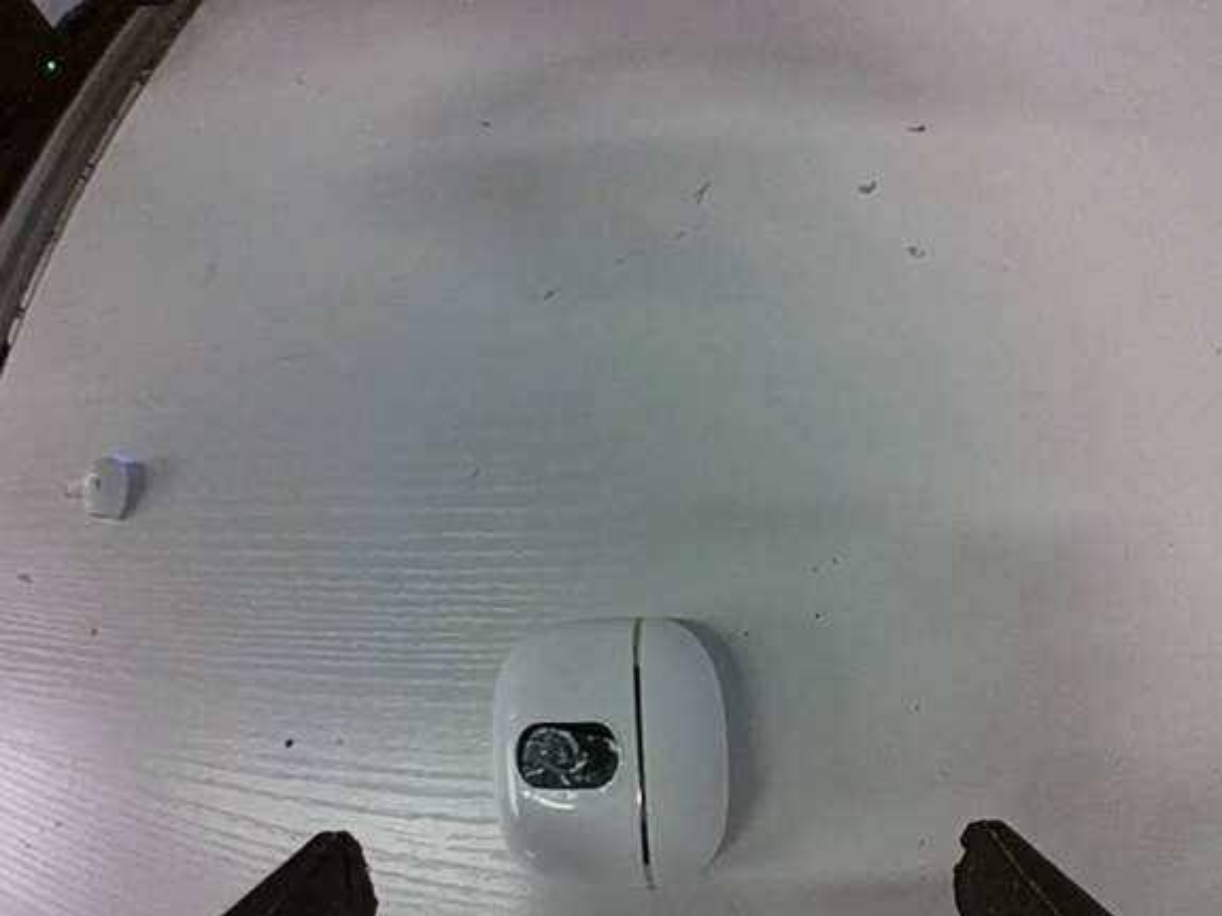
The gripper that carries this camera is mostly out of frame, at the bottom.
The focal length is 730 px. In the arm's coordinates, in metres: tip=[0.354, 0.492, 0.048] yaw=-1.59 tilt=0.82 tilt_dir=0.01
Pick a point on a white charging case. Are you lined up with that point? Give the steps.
White charging case: pixel (611, 721)
Spot straight below the gripper: (667, 859)
Error right in the picture ≈ -0.009 m
Error up in the picture ≈ 0.026 m
Picture right, in the arm's axes = (cos(yaw), sin(yaw)) = (cos(-1.59), sin(-1.59)) = (-0.019, -1.000)
Picture up, in the arm's axes = (-sin(yaw), cos(yaw)) = (1.000, -0.019)
Move = error right · picture right + error up · picture up = -0.009 · (-0.019, -1.000) + 0.026 · (1.000, -0.019) = (0.026, 0.009) m
New position = tip + move = (0.354, 0.492) + (0.026, 0.009) = (0.380, 0.501) m
Distance to move = √(0.026² + 0.009²) = 0.028 m
Lined up (within 0.02 m)? 0.028 ≥ 0.02, so no
